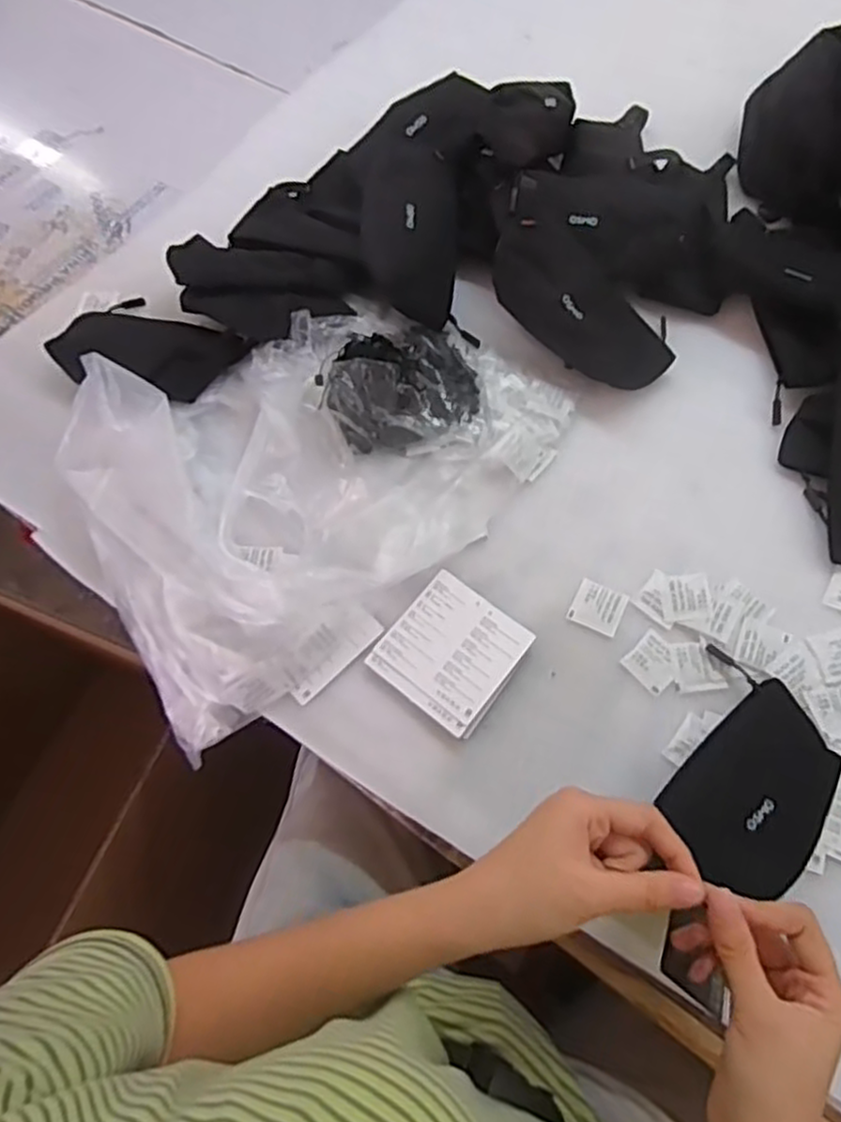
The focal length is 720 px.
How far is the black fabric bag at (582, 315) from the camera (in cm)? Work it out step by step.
Opposite edges: (503, 226), (657, 380)
Real size ~ 20.6 cm
Size in pixels = sqrt((657 - 503)**2 + (380 - 226)**2) = 218 px
Distance = focal length * real size / size in pixels = 720 * 20.6 / 218 = 68.0 cm
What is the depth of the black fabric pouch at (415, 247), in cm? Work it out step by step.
Opposite edges: (411, 141), (411, 320)
Real size ~ 18.0 cm
Size in pixels = 320 - 141 = 179 px
Distance = focal length * real size / size in pixels = 720 * 18.0 / 179 = 72.4 cm
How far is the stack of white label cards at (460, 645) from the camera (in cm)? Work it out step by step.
Opposite edges: (487, 600), (409, 702)
Real size ~ 10.4 cm
Size in pixels = sqrt((487 - 409)**2 + (702 - 600)**2) = 128 px
Distance = focal length * real size / size in pixels = 720 * 10.4 / 128 = 58.5 cm
